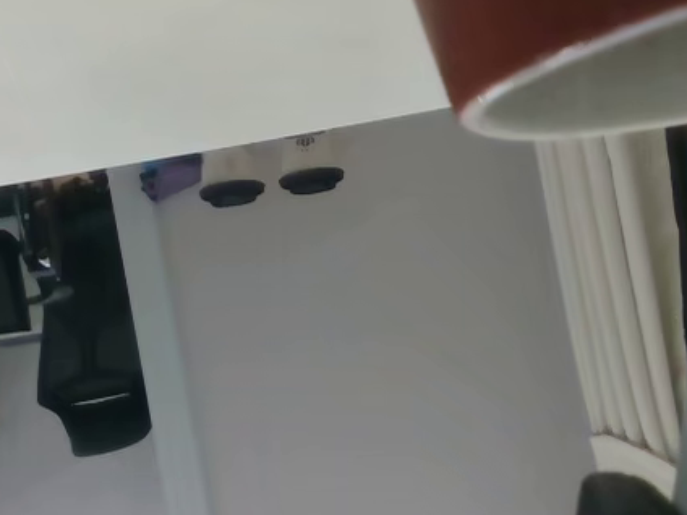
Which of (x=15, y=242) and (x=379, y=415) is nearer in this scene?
(x=379, y=415)

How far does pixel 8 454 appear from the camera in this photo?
4118 millimetres

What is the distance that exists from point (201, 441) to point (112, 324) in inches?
74.55

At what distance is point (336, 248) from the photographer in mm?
1494

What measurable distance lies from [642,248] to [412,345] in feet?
1.27

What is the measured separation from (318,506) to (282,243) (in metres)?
0.40

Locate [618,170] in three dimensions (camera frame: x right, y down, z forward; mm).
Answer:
(336, -105, 1241)

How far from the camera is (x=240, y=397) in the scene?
1506mm

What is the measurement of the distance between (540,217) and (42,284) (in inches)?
87.39

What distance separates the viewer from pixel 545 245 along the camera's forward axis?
1456 millimetres

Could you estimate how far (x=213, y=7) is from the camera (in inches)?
14.77

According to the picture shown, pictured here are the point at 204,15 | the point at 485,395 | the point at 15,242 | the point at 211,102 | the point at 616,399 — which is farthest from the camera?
the point at 15,242

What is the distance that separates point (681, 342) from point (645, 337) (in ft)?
0.15

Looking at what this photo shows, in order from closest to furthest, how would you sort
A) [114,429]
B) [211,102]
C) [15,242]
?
[211,102]
[15,242]
[114,429]

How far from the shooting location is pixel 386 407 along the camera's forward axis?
147.3 cm

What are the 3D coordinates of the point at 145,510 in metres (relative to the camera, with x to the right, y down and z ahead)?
(-0.811, 1.038, 3.989)

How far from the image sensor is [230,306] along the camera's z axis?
1514 millimetres

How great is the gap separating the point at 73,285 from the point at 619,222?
7.981 ft

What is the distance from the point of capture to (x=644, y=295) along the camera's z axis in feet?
4.04

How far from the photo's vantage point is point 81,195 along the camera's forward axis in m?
3.29

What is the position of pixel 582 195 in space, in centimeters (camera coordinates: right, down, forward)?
(31.6, -8.2, 133.6)

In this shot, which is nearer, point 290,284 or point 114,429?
point 290,284

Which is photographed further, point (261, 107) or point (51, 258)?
point (51, 258)
